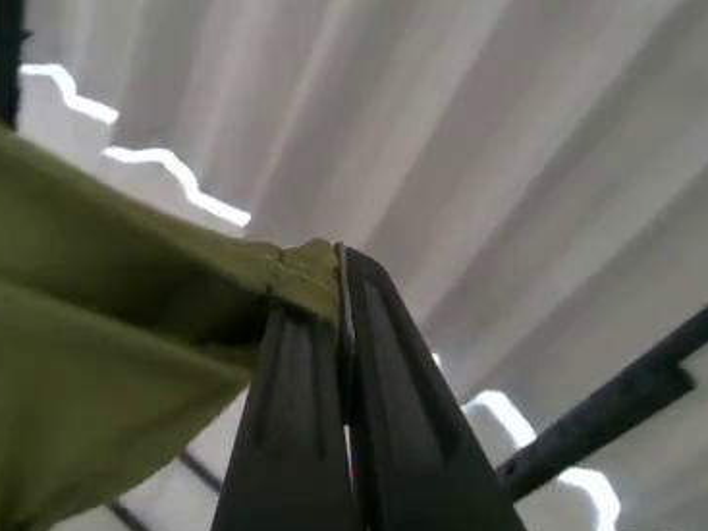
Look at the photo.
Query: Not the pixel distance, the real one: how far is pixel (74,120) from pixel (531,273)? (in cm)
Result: approx 113.1 cm
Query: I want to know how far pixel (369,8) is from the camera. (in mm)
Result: 1117 mm.
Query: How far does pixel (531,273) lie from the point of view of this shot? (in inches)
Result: The depth is 47.2 in.
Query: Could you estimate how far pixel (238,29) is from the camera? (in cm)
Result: 126.1 cm or so.
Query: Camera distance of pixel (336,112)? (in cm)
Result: It's about 124.2 cm away.
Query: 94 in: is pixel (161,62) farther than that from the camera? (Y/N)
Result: N.
